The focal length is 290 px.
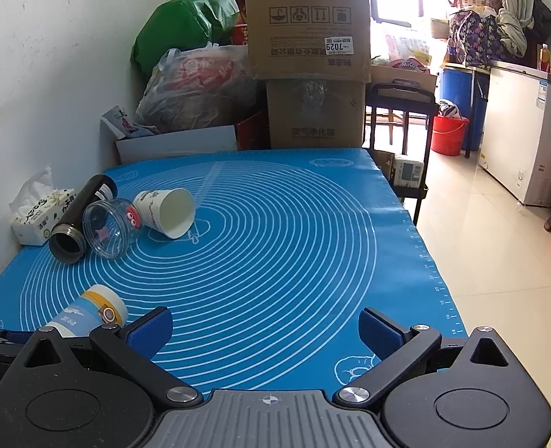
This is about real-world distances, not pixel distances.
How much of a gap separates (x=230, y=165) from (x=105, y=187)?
0.885ft

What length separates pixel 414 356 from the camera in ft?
0.231

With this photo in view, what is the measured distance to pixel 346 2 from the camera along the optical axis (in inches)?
18.22

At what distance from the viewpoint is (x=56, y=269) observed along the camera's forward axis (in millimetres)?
350

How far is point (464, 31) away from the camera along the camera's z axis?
1462mm

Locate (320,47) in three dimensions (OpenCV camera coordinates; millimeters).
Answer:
(95, -373, 530)

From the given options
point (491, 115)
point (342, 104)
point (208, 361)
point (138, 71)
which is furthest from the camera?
point (491, 115)

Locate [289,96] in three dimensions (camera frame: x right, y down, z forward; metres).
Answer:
(0.035, -0.318, 0.681)

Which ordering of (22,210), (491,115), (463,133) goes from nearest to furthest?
1. (22,210)
2. (491,115)
3. (463,133)

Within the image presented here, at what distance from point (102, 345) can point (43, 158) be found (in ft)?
2.105

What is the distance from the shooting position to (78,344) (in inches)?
2.91

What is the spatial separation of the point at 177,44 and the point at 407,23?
281.3 cm

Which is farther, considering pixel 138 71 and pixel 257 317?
pixel 138 71

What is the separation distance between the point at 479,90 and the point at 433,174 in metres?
0.939

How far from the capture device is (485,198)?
1.418 meters

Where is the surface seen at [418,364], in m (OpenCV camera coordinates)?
(0.041, 0.040, 0.069)

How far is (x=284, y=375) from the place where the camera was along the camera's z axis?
0.215 metres

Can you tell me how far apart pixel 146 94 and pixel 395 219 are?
0.774 m

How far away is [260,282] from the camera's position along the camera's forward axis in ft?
1.027

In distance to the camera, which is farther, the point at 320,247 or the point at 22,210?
the point at 22,210

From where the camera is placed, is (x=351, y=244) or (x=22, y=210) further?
(x=22, y=210)

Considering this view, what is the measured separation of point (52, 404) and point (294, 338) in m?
0.226

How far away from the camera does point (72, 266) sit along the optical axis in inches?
13.94
